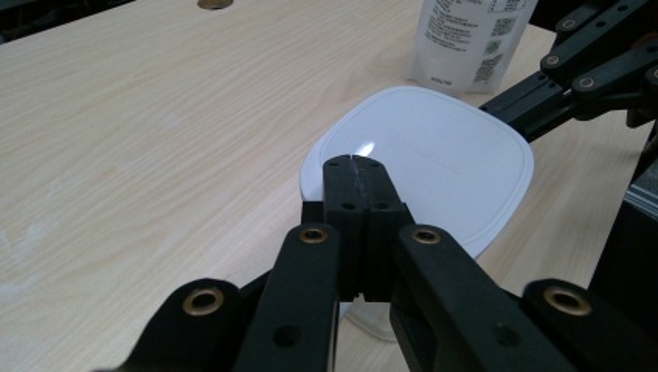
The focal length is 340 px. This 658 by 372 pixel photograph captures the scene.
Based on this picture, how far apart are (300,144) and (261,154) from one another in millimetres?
35

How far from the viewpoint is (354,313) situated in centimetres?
20.4

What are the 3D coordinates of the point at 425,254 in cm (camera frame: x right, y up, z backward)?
(2.0, -1.4, -6.9)

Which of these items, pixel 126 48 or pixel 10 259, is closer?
pixel 10 259

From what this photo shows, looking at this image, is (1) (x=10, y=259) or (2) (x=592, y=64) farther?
(1) (x=10, y=259)

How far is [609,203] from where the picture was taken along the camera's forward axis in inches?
10.41

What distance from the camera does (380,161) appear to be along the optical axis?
4.80 inches

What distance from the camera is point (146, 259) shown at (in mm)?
225

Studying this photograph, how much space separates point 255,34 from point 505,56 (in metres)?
0.28

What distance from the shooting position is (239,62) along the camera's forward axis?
0.37m

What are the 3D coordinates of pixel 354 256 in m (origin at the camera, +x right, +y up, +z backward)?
(0.006, -0.018, -0.086)

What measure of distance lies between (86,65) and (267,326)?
1.417 ft

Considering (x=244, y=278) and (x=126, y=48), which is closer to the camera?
(x=244, y=278)

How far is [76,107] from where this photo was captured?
0.32 m

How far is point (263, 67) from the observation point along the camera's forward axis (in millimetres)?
369

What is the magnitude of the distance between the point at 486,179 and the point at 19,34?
6.101 ft

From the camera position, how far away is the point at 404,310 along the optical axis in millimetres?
79
